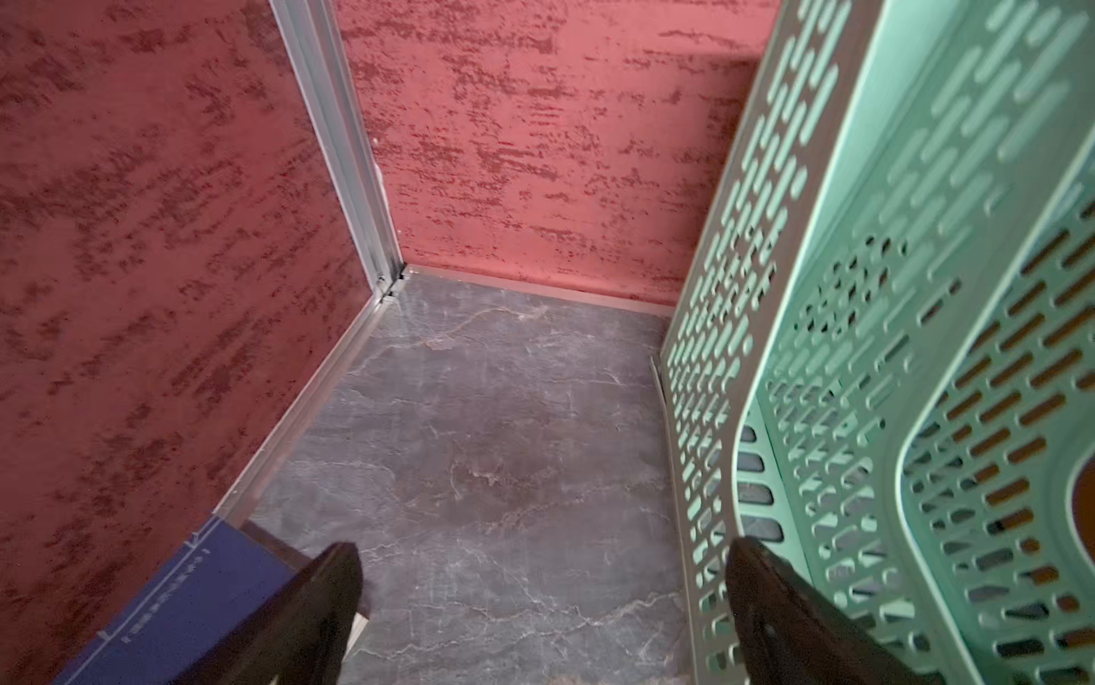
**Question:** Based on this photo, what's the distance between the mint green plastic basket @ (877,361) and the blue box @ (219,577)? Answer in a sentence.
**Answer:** A string stretched from the mint green plastic basket @ (877,361) to the blue box @ (219,577) would measure 40.3 centimeters.

